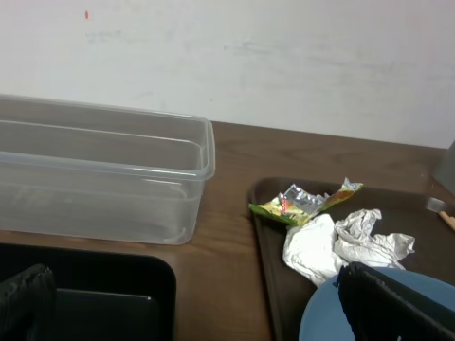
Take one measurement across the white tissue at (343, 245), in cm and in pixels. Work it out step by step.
Physical size ≈ 12.0 cm
Opposite edges: (284, 257), (399, 234)
Size in the image = √((399 - 284)² + (257 - 234)²) = 117 px
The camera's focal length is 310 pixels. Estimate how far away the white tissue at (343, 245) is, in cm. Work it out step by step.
Depth = focal length × physical size / size in the image = 310 × 12.0 / 117 = 31.8 cm
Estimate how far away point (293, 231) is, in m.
0.327
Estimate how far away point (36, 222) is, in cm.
30.5
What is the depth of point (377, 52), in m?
0.538
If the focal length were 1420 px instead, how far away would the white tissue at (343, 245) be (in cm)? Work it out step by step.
Depth = focal length × physical size / size in the image = 1420 × 12.0 / 117 = 145.6 cm
